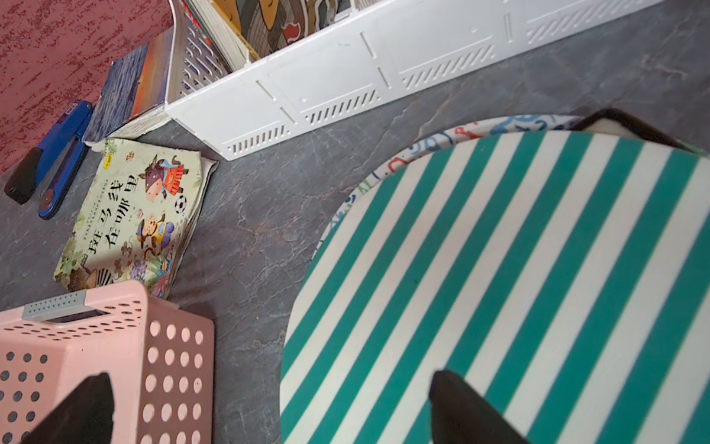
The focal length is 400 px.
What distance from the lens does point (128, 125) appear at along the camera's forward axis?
408 mm

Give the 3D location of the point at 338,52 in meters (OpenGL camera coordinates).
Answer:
(-0.012, 0.106, -0.262)

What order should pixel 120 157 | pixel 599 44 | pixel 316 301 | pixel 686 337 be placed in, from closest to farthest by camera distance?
pixel 686 337 < pixel 316 301 < pixel 599 44 < pixel 120 157

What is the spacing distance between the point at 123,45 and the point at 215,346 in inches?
16.29

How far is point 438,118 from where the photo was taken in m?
0.301

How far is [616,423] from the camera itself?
0.200 m

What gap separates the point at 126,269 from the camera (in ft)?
1.199

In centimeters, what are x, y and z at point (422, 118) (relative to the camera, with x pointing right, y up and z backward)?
(4.7, 7.2, -30.6)

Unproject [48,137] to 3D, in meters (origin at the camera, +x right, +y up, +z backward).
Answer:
(-0.387, 0.097, -0.428)

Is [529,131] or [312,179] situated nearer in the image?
[529,131]

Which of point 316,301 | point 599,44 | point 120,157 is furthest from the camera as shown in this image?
point 120,157

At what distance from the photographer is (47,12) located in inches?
15.84

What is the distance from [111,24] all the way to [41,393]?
40.9cm

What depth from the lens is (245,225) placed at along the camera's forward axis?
333mm

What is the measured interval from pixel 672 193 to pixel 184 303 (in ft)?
1.045

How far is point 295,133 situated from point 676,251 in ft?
0.787

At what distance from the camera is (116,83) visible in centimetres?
46.6

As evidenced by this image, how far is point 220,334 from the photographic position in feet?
1.019

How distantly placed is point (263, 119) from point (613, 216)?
226 mm

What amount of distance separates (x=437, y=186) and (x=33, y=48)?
21.13 inches

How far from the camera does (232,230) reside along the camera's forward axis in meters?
0.336

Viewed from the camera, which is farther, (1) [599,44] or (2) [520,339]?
(1) [599,44]

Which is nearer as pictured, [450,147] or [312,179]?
[450,147]
